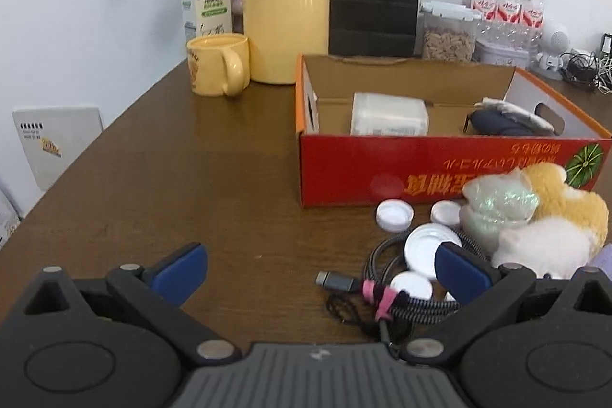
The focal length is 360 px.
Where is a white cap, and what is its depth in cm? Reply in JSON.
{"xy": [394, 216], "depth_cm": 28.4}
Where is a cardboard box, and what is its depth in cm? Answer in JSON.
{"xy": [343, 168], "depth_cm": 28.2}
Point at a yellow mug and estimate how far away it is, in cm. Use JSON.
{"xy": [218, 60], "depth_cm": 48.3}
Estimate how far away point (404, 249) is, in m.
0.241
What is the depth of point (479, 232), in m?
0.234
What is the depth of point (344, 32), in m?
0.649
